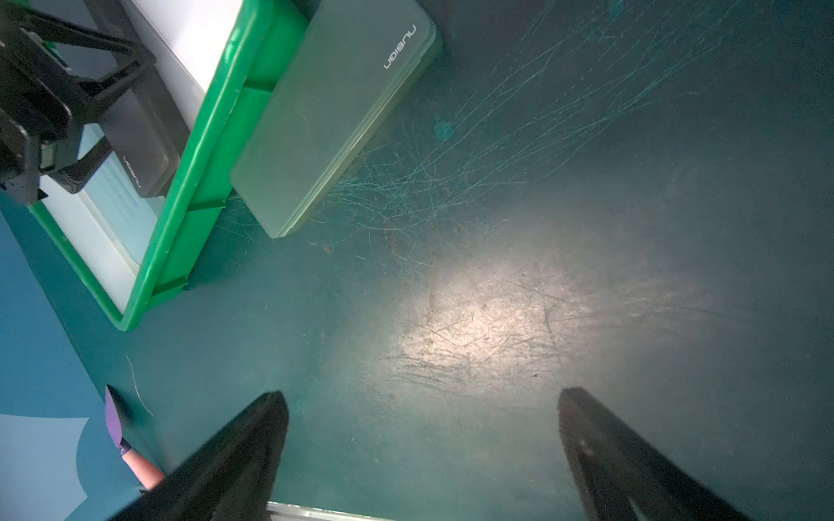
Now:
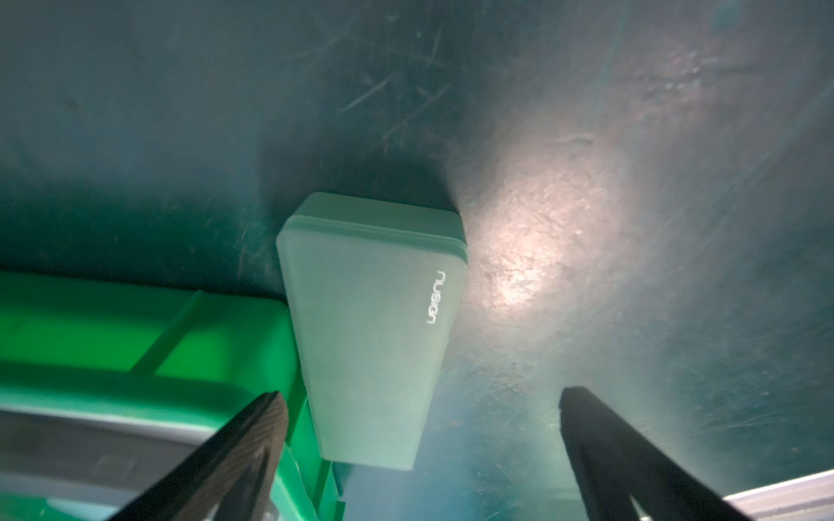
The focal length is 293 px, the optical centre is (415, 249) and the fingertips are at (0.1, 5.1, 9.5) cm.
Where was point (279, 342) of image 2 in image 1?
[285, 34]
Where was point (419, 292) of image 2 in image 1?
[392, 39]
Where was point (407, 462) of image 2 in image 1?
[280, 229]
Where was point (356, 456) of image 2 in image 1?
[251, 189]
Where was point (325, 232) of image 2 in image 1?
out of view
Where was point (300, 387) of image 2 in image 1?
[273, 82]
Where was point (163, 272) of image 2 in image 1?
out of view
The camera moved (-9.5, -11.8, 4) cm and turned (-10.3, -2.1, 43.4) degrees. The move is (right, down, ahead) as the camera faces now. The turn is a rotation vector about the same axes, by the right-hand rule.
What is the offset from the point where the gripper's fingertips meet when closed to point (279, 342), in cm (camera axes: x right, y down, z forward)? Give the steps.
Match in image 1: (285, 34)
Lens distortion: small, but non-square pixels can throw off triangulation
Depth by eye: about 13.3 cm
Right of the camera: about -6.2 cm
Down from the camera: about 4.0 cm
Offset = (right, down, depth) - fingertips = (-6.2, 4.0, 13.3) - (0.1, 5.1, 9.5) = (-6.3, -1.1, 3.8) cm
Is that point where the fingertips would close? no
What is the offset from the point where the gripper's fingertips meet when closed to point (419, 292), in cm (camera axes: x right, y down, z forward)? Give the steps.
Match in image 1: (392, 39)
Lens distortion: small
Without the rotation = (392, 39) rotated by (10.3, 2.1, -43.4) degrees = (223, 40)
Shift in y = 40 - 292 = -252 px
Pixels from centre = 40 - 249 = -209 px
Depth = (focal length * move down - pixels from centre * move ahead) / shift = (293 * (-11.8) - (-209) * 4) / (-252) = (-3457.4 - (-836)) / (-252) = -2621.4 / (-252) = 10.4 cm
Right of the camera = (x - centre x) * depth / focal length = (419 - 415) * 10.4 / 293 = 0.1 cm
Down from the camera = (y - centre y) * depth / focal length = (292 - 249) * 10.4 / 293 = 1.5 cm
Offset = (right, down, depth) - fingertips = (0.1, 1.5, 10.4) - (0.1, 5.1, 9.5) = (0.0, -3.6, 0.9) cm
Is that point where the fingertips would close? no
